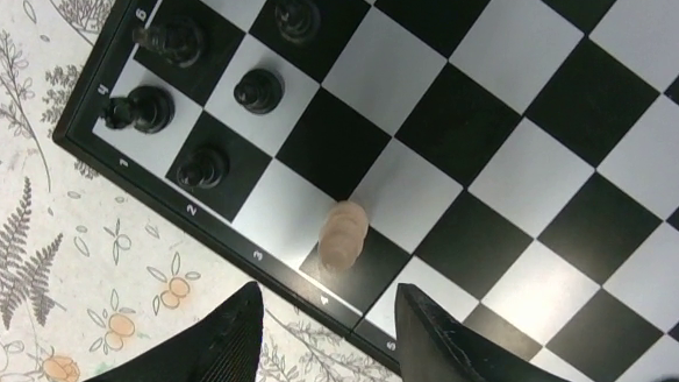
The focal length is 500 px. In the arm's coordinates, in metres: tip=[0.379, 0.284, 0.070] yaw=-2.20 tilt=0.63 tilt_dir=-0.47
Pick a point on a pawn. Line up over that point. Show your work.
Pawn: at (347, 224)
Spot straight below the gripper: (333, 281)
Error right in the image ≈ 0.004 m
Error up in the image ≈ 0.014 m
Image right, in the arm's axes = (cos(yaw), sin(yaw)) = (cos(-2.20), sin(-2.20)) = (-0.589, -0.808)
Image up, in the arm's axes = (-sin(yaw), cos(yaw)) = (0.808, -0.589)
Move = error right · image right + error up · image up = 0.004 · (-0.589, -0.808) + 0.014 · (0.808, -0.589) = (0.009, -0.011) m
New position = tip + move = (0.379, 0.284) + (0.009, -0.011) = (0.388, 0.273) m
Distance to move = √(0.009² + (-0.011)²) = 0.014 m
Lined up before moving (within 0.02 m)? 0.014 < 0.02, so yes
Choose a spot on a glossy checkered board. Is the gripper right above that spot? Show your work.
Glossy checkered board: at (551, 99)
Spot straight below the gripper: (333, 281)
Error right in the image ≈ 0.072 m
Error up in the image ≈ 0.055 m
Image right, in the arm's axes = (cos(yaw), sin(yaw)) = (cos(-2.20), sin(-2.20)) = (-0.589, -0.808)
Image up, in the arm's axes = (-sin(yaw), cos(yaw)) = (0.808, -0.589)
Move = error right · image right + error up · image up = 0.072 · (-0.589, -0.808) + 0.055 · (0.808, -0.589) = (0.002, -0.091) m
New position = tip + move = (0.379, 0.284) + (0.002, -0.091) = (0.381, 0.193) m
Distance to move = √(0.002² + (-0.091)²) = 0.091 m
Lined up (within 0.02 m)? 0.091 ≥ 0.02, so no
